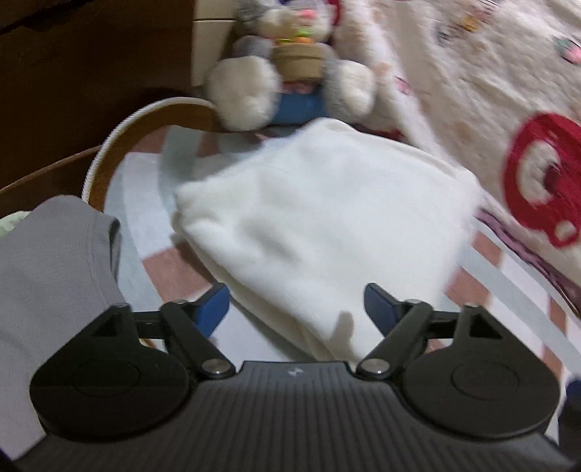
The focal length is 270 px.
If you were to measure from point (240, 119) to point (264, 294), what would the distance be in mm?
278

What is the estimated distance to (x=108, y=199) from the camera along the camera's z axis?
259mm

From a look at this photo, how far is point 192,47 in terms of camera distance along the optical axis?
0.870 ft

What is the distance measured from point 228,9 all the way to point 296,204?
0.47 metres

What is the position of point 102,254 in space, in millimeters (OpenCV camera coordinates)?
(-177, 27, 207)

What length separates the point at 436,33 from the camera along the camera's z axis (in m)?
0.37

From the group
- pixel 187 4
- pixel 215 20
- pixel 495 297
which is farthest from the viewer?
pixel 215 20

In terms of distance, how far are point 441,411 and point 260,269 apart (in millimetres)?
182

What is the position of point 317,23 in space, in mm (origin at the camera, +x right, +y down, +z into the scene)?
(43, -365, 392)

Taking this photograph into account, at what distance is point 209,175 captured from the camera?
379 millimetres

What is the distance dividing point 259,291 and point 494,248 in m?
0.43

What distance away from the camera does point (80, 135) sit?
0.777ft

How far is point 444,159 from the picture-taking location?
476 millimetres

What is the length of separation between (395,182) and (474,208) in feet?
0.55

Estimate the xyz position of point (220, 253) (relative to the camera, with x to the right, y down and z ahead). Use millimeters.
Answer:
(-64, 24, 232)

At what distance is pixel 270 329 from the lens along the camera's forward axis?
0.803 ft

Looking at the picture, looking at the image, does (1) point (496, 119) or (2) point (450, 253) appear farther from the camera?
(1) point (496, 119)

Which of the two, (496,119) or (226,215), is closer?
(226,215)

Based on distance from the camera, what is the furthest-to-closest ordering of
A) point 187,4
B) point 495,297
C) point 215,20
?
point 215,20
point 495,297
point 187,4

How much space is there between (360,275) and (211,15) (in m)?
0.55

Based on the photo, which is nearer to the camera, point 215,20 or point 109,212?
point 109,212

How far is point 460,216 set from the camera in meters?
0.32

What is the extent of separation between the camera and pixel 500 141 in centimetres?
36.8
